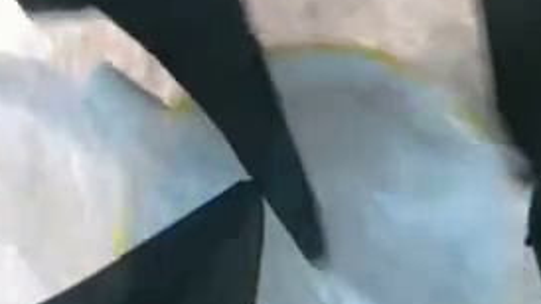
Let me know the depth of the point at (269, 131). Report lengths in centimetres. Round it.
Approximately 13 centimetres.
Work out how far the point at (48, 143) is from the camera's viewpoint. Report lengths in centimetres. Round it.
Approximately 24 centimetres.
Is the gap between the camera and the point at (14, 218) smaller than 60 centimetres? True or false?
True.
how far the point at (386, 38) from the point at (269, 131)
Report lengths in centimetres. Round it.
Approximately 13 centimetres.
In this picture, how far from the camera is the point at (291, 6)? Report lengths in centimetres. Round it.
Approximately 25 centimetres.
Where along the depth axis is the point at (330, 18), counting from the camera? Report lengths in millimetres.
Approximately 245 millimetres.
